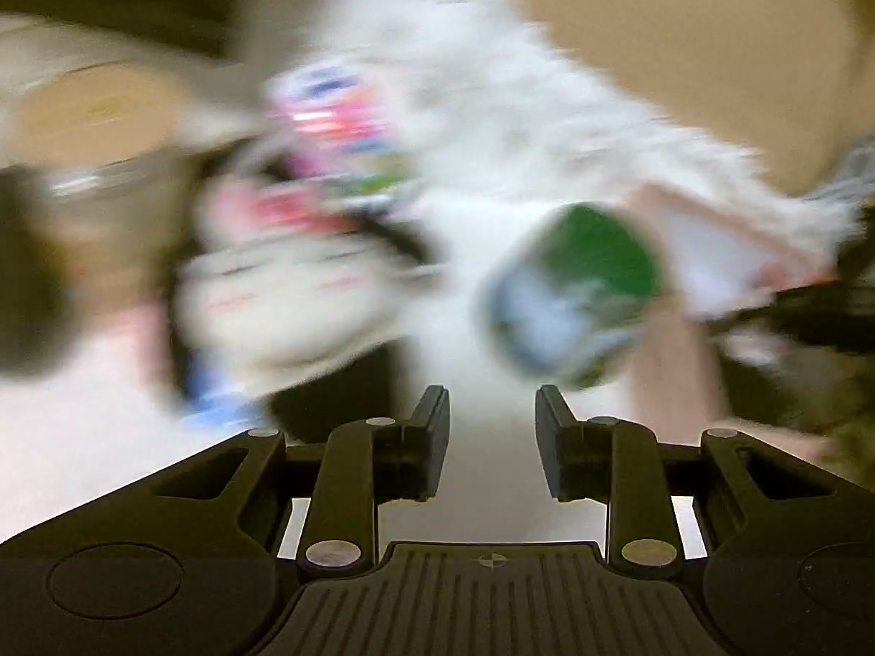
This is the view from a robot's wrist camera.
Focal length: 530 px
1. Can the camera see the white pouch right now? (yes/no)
Yes.
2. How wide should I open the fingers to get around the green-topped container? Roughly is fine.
~8 centimeters.
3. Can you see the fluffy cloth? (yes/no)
Yes.
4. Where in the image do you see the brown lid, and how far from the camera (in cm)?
(95, 125), 16 centimeters
